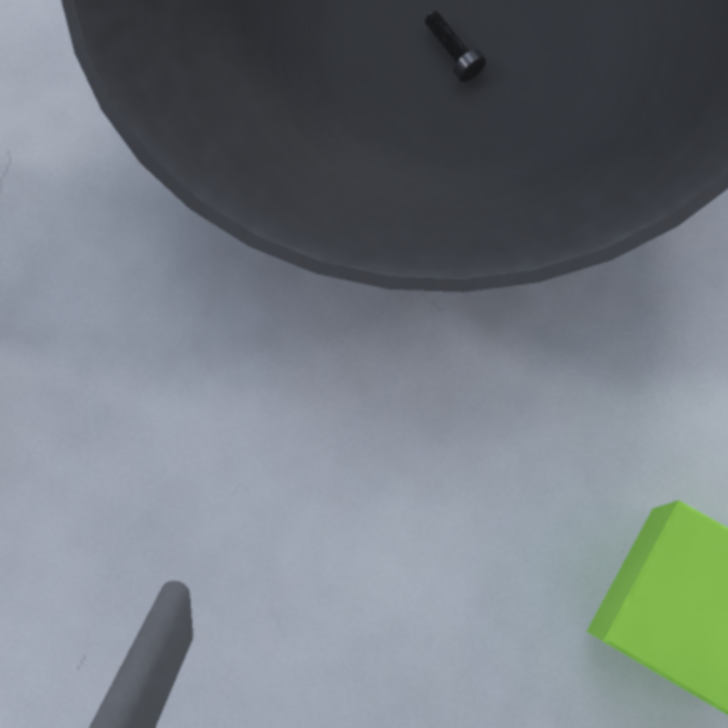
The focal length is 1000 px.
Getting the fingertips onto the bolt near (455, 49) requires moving 0.6 centimeters to the left, 7.7 centimeters up and 17.0 centimeters forward.
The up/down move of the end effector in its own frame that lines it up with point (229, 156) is 5.0 centimeters up.
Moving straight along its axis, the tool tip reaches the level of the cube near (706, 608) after 7.2 centimeters.
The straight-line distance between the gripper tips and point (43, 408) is 18.1 centimeters.
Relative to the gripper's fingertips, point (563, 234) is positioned 2.0 centimeters to the right, 3.3 centimeters up and 12.3 centimeters forward.
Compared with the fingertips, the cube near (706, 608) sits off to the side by 5.0 centimeters to the right.
